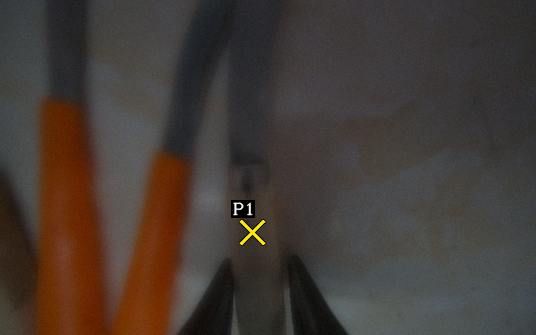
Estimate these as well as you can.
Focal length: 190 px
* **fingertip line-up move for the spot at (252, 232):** left: 0.5cm and up: 3.0cm
